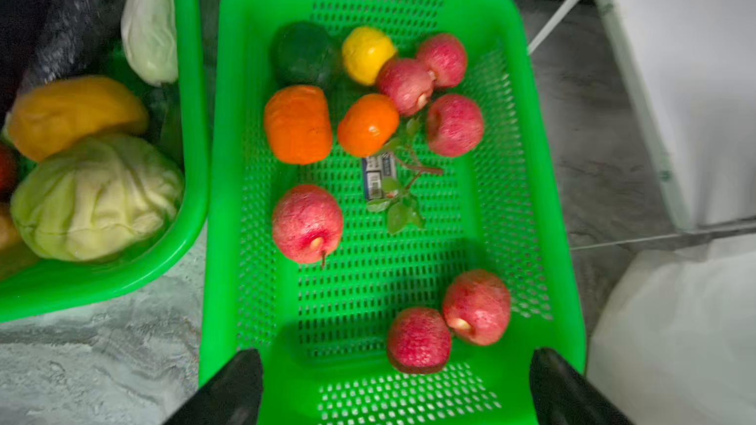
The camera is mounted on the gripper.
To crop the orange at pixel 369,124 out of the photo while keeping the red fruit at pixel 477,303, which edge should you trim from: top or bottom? top
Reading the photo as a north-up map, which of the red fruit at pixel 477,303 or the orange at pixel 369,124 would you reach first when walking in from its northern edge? the orange
